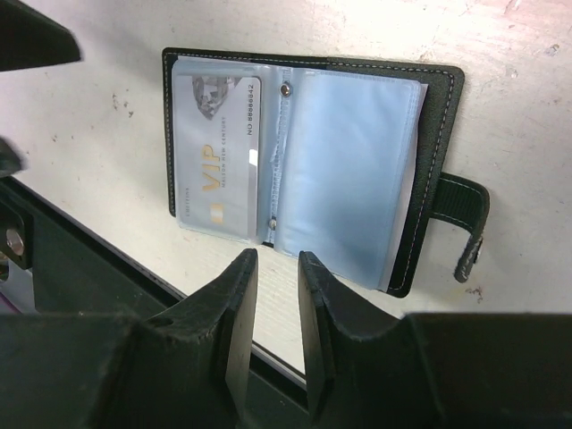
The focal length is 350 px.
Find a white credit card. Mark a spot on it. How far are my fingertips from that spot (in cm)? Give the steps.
Where the fingertips would meet: at (277, 257), depth ≈ 14.9 cm
White credit card: at (215, 107), depth ≈ 18.8 cm
Ahead = object depth − fingertip depth = 18.8 − 14.9 = 3.9 cm
Right of the fingertips ≈ -3.4 cm
Down from the fingertips ≈ -7.5 cm
Total distance = √(ahead² + right² + down²) = √(3.9² + (-3.4)² + (-7.5)²) = 9.1 cm
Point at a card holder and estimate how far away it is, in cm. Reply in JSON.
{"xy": [463, 207], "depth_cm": 15.0}
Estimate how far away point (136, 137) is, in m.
0.241
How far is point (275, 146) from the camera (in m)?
0.189
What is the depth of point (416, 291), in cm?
17.3
